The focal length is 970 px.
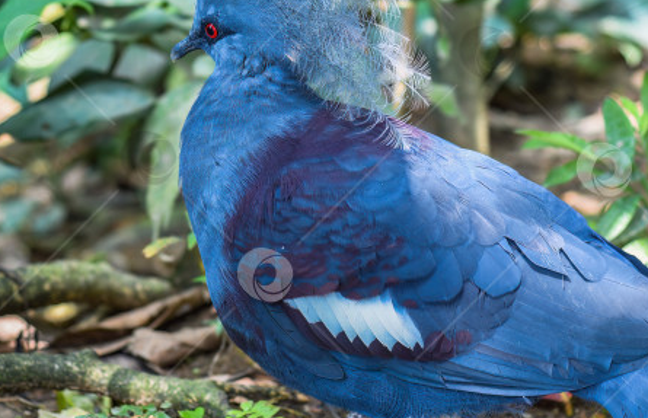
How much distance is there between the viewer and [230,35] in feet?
7.97

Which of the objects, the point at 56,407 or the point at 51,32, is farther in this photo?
the point at 51,32

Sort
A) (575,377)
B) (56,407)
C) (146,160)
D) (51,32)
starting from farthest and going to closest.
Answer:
(146,160) > (51,32) > (56,407) > (575,377)

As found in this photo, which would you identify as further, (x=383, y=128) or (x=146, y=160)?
(x=146, y=160)

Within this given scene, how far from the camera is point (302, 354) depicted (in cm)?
231

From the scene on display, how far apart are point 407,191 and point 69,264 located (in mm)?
1593

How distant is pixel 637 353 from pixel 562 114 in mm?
2893

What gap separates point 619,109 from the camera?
2927 millimetres

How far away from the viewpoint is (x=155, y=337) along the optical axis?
10.5 feet

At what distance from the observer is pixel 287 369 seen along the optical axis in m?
2.38

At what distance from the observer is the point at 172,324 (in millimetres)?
3449

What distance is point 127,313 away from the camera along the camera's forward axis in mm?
3468

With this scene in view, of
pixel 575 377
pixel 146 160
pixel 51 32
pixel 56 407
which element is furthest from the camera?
pixel 146 160

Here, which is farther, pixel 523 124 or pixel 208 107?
pixel 523 124

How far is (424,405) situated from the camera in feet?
7.58

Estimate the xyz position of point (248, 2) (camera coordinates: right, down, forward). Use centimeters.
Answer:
(-19, -51, 236)

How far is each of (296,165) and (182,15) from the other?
1393mm

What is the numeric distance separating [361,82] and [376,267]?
1.45ft

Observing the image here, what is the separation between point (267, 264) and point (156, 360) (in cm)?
102

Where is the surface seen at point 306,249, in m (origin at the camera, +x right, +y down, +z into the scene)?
(-0.04, 0.09, 2.24)

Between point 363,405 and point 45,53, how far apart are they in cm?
218

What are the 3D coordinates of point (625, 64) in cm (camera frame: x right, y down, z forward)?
(168, -80, 531)

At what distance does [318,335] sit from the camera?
88.9 inches
